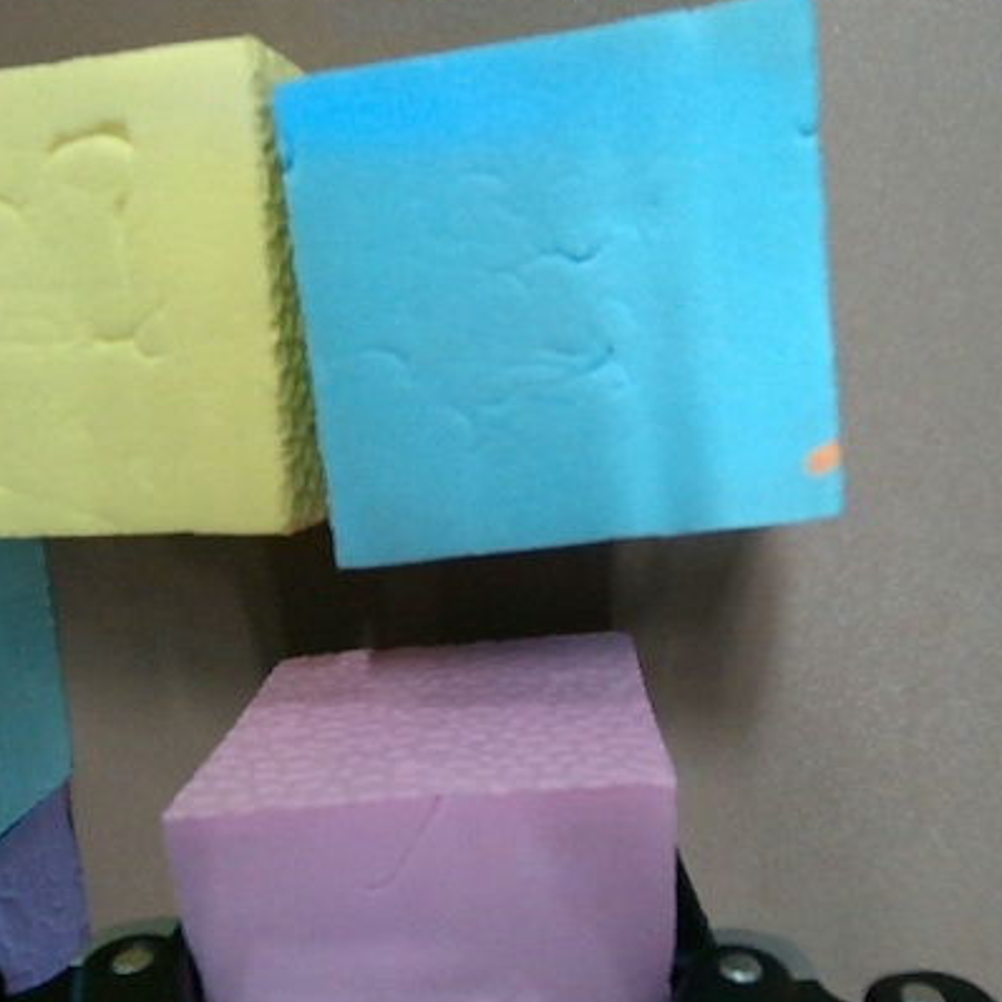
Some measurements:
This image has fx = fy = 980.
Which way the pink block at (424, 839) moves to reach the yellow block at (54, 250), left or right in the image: left.
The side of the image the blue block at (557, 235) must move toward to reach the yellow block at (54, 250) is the left.
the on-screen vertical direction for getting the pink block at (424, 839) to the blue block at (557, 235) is up
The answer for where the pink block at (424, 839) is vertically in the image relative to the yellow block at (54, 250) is down.
